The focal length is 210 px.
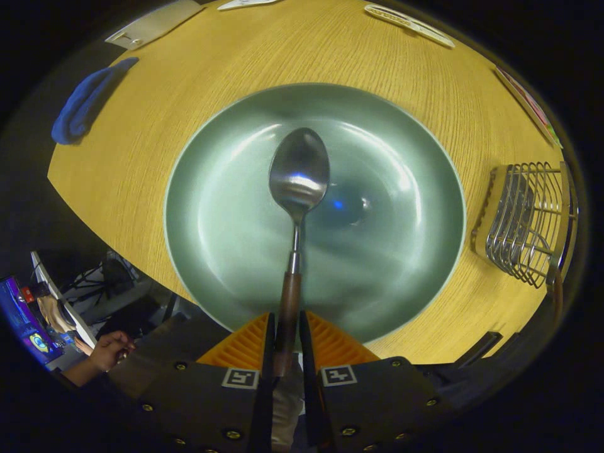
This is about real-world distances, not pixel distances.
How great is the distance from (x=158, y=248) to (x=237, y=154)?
0.422 ft

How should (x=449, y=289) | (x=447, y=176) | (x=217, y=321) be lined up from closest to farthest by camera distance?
(x=447, y=176) < (x=217, y=321) < (x=449, y=289)

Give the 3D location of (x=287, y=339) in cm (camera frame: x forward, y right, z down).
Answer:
(12.2, -0.9, 8.9)

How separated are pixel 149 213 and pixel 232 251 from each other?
10.3cm

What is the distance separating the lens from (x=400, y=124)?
110 mm

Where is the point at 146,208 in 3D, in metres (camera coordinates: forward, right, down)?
(0.161, -0.151, -0.022)

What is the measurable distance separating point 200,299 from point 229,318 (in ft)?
0.09

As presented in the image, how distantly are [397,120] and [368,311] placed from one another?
6.31 inches

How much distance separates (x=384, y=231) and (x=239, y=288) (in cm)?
12.0

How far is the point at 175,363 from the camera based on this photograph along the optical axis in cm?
5.7

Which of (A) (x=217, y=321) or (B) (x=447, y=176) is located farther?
(A) (x=217, y=321)

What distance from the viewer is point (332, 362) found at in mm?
76

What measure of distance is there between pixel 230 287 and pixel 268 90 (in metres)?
0.17

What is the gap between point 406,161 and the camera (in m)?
0.13

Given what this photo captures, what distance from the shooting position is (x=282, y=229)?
146 mm

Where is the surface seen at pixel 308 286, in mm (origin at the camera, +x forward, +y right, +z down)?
(150, 5, 52)

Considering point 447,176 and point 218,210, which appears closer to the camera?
point 447,176

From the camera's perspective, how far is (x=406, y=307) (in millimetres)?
130

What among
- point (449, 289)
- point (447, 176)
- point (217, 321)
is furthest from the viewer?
point (449, 289)

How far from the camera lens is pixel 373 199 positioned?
0.14 metres

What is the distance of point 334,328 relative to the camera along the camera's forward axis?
11.1 cm

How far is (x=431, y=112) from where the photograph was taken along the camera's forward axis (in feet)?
0.42

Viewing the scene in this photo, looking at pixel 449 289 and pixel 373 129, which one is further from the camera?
pixel 449 289
